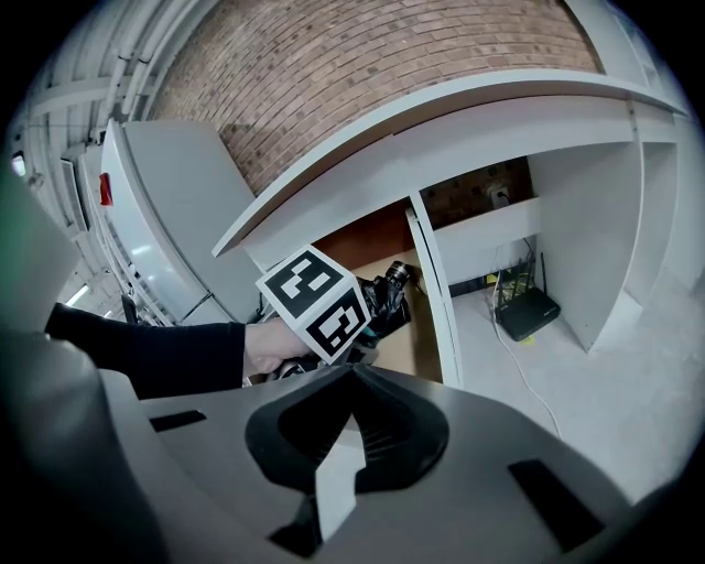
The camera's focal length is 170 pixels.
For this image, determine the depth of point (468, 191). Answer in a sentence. The depth of point (468, 191) is 55.9 centimeters.
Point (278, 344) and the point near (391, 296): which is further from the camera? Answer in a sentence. Measured from the camera, the farther of point (278, 344) and the point near (391, 296) is the point near (391, 296).
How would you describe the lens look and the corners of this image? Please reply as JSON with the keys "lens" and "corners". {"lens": "fisheye, with straight edges bent into curves", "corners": "dark"}
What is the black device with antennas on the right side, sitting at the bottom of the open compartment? A wireless router
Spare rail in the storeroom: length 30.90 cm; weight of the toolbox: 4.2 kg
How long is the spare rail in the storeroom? 30.90 cm
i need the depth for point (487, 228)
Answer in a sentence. Seen from the camera, point (487, 228) lies at a depth of 52.2 centimeters.
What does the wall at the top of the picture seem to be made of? It seems to be made of brick.
